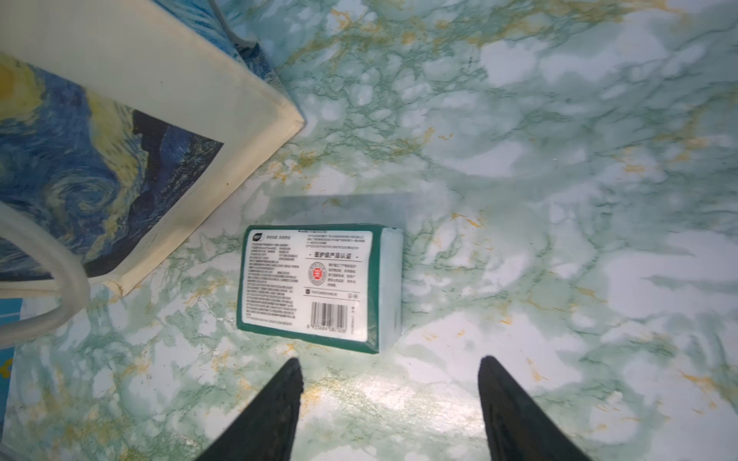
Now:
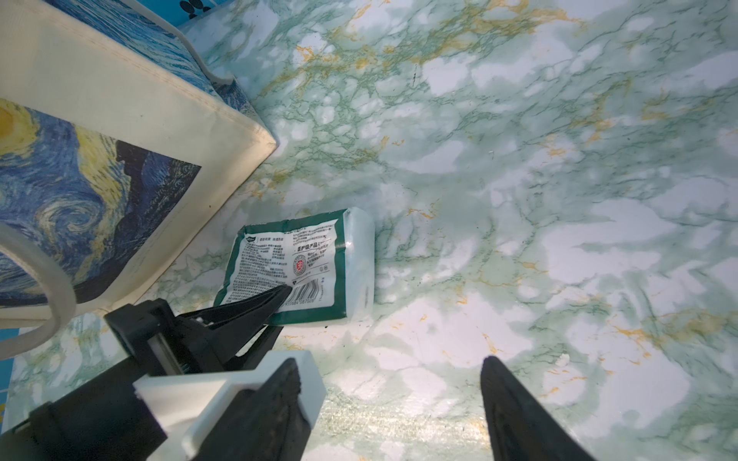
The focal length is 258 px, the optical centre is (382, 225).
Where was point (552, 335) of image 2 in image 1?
[605, 370]
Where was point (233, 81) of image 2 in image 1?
[256, 44]
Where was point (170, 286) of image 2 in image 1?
[182, 264]
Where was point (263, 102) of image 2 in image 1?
[290, 72]
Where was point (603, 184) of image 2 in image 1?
[685, 212]
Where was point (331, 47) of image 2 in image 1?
[373, 15]
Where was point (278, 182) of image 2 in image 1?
[305, 166]
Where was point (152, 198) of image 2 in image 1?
[170, 176]
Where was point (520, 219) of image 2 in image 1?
[581, 240]
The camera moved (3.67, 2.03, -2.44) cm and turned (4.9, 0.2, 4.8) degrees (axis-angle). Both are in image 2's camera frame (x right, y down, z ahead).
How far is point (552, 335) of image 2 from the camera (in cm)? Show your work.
In image 1: (605, 370)
Lens distortion: small, but non-square pixels can throw off triangulation
Estimated depth ≈ 20.6 cm
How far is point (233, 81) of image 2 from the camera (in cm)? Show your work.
In image 1: (256, 44)
Lens distortion: small, but non-square pixels can throw off triangulation
Estimated depth ≈ 36.4 cm
